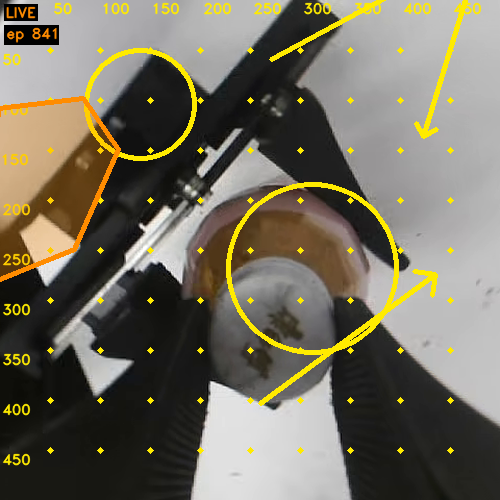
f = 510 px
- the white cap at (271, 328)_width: 1.0 inches.
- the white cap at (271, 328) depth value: 4.1 inches.
